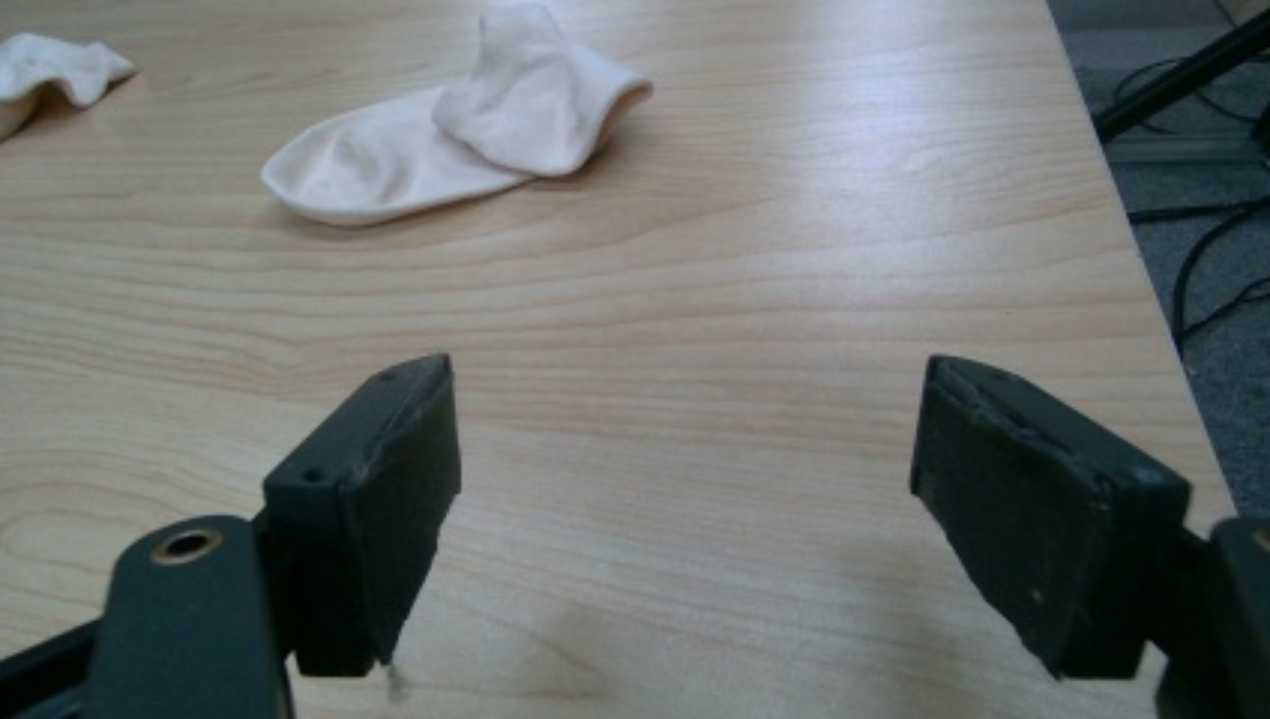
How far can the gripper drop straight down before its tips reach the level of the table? I'd estimate 28 millimeters.
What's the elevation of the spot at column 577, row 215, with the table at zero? Its height is 0 millimeters.
